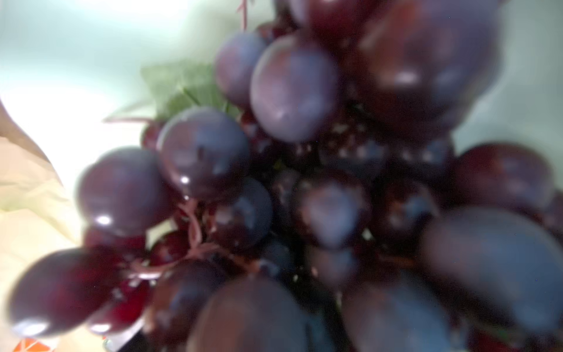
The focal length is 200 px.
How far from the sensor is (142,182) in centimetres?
5.7

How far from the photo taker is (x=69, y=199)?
0.485 ft

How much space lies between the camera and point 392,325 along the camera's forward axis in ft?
0.14

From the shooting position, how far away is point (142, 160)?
6.0 centimetres

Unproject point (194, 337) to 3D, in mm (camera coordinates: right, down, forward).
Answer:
(-17, 33, 41)

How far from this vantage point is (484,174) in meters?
0.06

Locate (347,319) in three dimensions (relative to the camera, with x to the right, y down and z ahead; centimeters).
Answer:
(1.8, 3.5, 4.9)

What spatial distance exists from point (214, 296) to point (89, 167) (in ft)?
0.16

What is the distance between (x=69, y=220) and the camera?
14.5 cm

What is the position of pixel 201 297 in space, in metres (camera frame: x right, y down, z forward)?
(-0.020, 0.033, 0.054)

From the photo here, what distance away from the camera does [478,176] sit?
0.182 feet

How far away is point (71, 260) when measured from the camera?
59 millimetres

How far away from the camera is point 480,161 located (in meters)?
0.06
